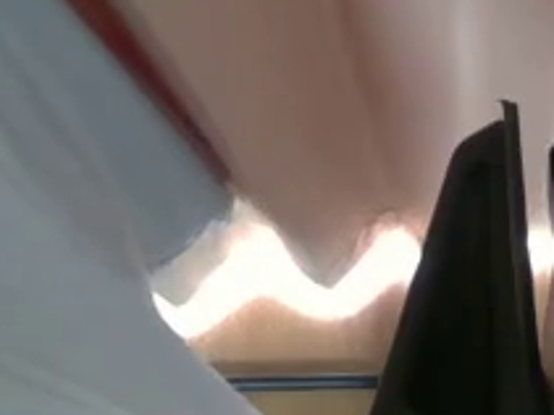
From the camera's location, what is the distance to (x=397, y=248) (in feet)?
3.341

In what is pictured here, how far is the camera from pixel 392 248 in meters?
1.018

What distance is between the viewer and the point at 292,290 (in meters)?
1.027

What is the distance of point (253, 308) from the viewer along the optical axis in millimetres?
1029

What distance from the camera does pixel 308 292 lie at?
102.4cm
